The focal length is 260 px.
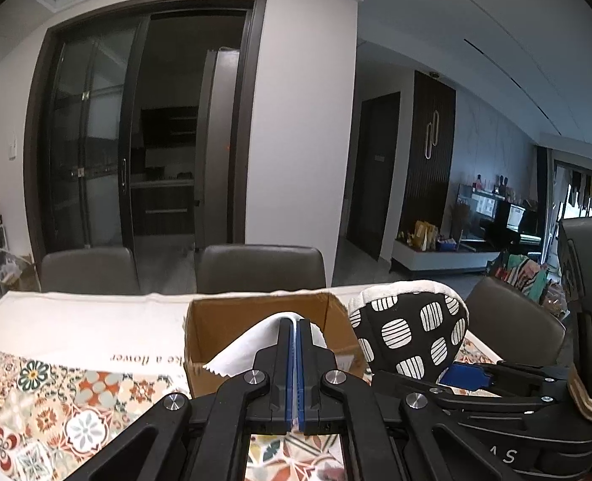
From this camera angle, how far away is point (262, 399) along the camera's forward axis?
72 millimetres

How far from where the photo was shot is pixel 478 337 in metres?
0.565

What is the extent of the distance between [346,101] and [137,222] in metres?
2.959

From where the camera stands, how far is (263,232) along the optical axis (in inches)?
59.74

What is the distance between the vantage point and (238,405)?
0.063 meters

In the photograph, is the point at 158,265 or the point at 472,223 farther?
the point at 472,223

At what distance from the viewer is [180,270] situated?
7.617ft

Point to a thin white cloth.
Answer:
[250,348]

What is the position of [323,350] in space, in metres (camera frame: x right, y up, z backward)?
(0.011, -0.045, -0.098)

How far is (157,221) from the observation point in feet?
10.084

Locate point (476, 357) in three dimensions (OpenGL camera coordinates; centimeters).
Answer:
(43.4, -26.9, -46.1)

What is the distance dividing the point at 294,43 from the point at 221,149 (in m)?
0.789

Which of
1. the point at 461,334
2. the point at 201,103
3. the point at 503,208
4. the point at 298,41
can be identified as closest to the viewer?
the point at 461,334

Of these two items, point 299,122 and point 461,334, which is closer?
point 461,334

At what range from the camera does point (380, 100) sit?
286.8 cm

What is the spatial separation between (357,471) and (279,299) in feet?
1.222

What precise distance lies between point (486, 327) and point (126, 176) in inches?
71.33

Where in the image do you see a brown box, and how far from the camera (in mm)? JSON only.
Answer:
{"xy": [229, 323], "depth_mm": 391}

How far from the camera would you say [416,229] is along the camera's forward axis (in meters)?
2.537
